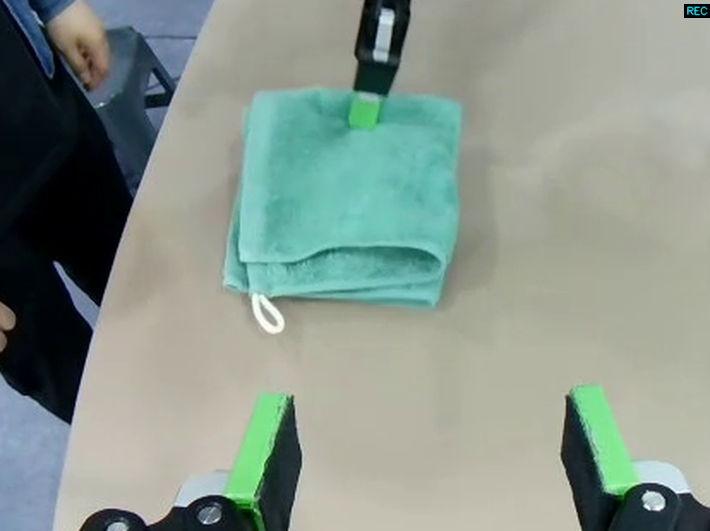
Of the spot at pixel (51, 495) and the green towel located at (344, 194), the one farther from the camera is the spot at pixel (51, 495).
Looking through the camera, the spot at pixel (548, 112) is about 54 centimeters away.
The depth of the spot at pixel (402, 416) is 43 centimeters.
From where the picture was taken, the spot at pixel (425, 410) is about 43 centimeters away.
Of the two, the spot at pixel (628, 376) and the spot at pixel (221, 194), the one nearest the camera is the spot at pixel (628, 376).
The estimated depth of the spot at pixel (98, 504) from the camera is 42 centimeters.
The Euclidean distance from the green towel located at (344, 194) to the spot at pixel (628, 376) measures 25 centimeters.
